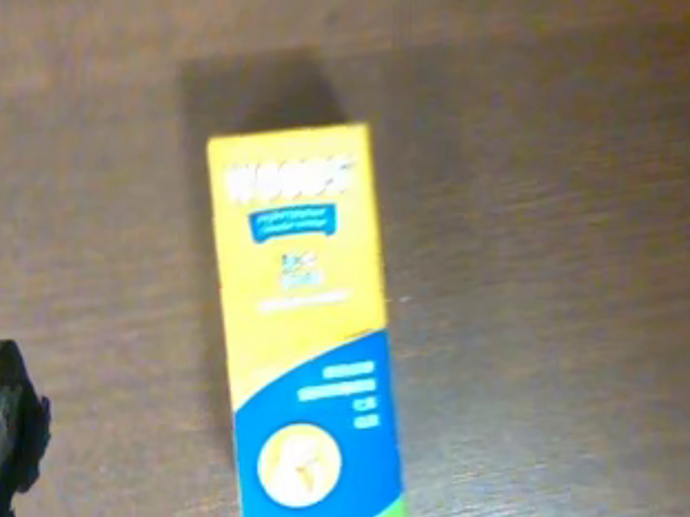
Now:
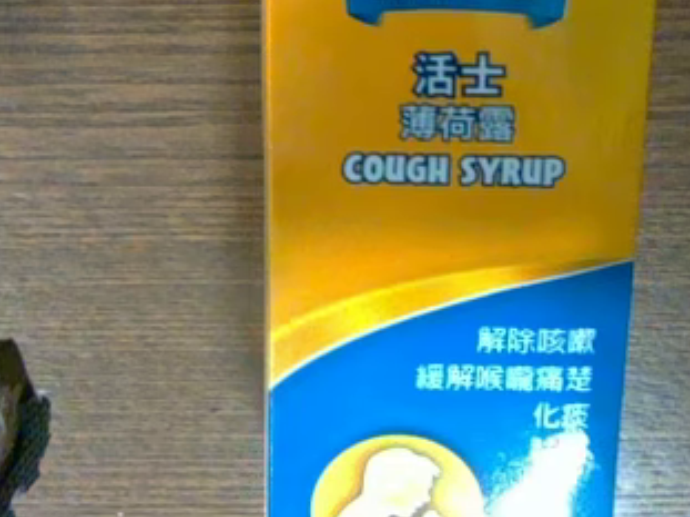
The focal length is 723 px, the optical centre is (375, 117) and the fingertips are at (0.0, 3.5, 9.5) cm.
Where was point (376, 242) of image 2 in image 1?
[274, 336]
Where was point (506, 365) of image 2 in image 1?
[337, 383]
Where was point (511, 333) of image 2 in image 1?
[337, 368]
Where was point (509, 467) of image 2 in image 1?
[347, 433]
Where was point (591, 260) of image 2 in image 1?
[365, 331]
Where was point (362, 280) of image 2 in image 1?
[270, 354]
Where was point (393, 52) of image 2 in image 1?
[272, 255]
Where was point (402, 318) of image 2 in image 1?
[290, 368]
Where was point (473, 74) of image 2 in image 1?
[304, 260]
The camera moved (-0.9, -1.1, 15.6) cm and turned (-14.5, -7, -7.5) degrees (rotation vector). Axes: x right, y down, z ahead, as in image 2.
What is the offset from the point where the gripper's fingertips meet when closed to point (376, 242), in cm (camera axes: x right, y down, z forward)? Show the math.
Same point in image 1: (274, 336)
Lens distortion: small
With the camera's turn undone = (274, 336) rotated by (14.5, 7, 7.5) degrees = (351, 137)
Parallax in y = 137 - 242 = -105 px
Pixels from centre = 137 - 117 = 20 px
Depth = (focal length * move down - pixels from centre * move ahead) / parallax = (723 * (-1.1) - 20 * 15.6) / (-105) = (-795.3 - 312) / (-105) = -1107.3 / (-105) = 10.5 cm
Right of the camera = (x - centre x) * depth / focal length = (376 - 375) * 10.5 / 723 = 0.0 cm
Down from the camera = (y - centre y) * depth / focal length = (242 - 117) * 10.5 / 723 = 1.8 cm
Offset = (right, down, depth) - fingertips = (0.0, 1.8, 10.5) - (0.0, 3.5, 9.5) = (0.0, -1.7, 1.0) cm
Between the fingers? no
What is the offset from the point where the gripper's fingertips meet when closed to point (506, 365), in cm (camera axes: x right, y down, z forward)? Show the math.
Same point in image 1: (337, 383)
Lens distortion: small
With the camera's turn undone = (337, 383) rotated by (14.5, 7, 7.5) degrees = (404, 188)
Parallax in y = 188 - 365 = -177 px
Pixels from centre = 188 - 117 = 71 px
Depth = (focal length * move down - pixels from centre * move ahead) / parallax = (723 * (-1.1) - 71 * 15.6) / (-177) = (-795.3 - 1107.6) / (-177) = -1902.9 / (-177) = 10.8 cm
Right of the camera = (x - centre x) * depth / focal length = (506 - 375) * 10.8 / 723 = 2.0 cm
Down from the camera = (y - centre y) * depth / focal length = (365 - 117) * 10.8 / 723 = 3.7 cm
Offset = (right, down, depth) - fingertips = (2.0, 3.7, 10.8) - (0.0, 3.5, 9.5) = (2.0, 0.2, 1.3) cm
Between the fingers? maybe
